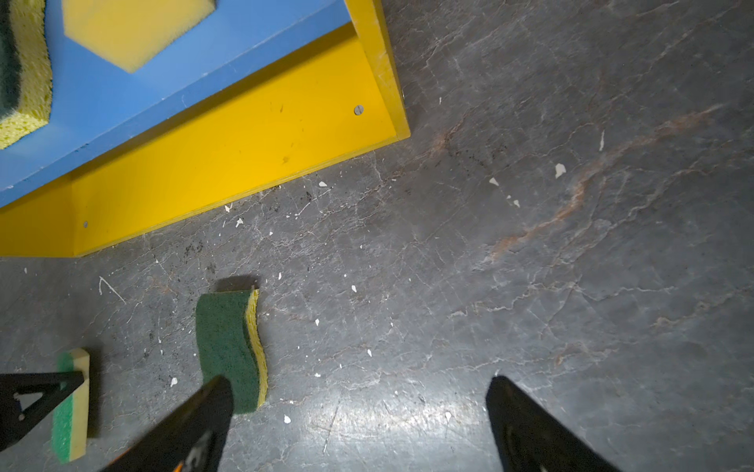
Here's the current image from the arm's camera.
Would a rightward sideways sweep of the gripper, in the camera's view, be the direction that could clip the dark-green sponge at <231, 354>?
No
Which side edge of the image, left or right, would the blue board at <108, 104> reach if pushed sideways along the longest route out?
Right
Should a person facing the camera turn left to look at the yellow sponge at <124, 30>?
No
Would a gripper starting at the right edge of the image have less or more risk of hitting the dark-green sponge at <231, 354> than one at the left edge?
Less
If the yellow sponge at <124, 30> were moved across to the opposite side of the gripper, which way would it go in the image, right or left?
Right
